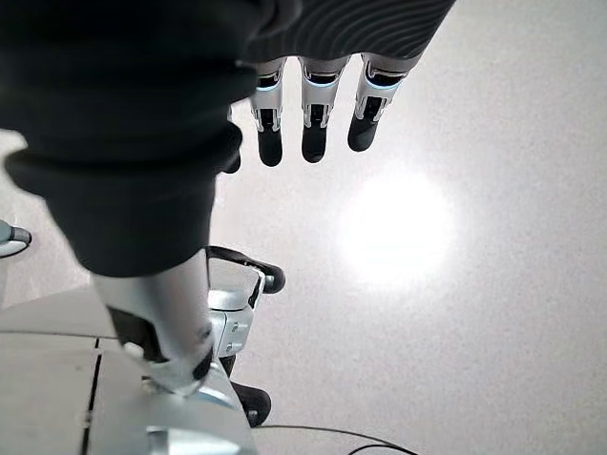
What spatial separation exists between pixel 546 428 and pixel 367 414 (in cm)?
34.1

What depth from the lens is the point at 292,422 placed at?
1.858ft

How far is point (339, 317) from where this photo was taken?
0.583 m

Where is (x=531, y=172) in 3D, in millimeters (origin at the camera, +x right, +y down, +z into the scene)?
(449, -109, 587)

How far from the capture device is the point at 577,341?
1.858ft

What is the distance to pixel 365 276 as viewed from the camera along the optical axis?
1.925 ft

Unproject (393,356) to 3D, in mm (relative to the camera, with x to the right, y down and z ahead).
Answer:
(176, 253, 576)

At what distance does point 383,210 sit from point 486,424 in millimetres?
456

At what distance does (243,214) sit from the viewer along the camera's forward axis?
0.597 metres

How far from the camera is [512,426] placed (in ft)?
1.840

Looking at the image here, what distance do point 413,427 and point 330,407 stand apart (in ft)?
0.535

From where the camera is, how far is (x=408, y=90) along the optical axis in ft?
1.987

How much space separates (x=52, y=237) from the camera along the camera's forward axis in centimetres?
60.2

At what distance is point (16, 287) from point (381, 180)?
0.774m

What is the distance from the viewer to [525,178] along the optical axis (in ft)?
1.924

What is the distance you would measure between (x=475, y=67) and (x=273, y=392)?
768 millimetres

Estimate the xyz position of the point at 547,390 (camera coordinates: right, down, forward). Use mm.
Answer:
(467, 313, 563)

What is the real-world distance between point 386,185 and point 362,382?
0.390 metres
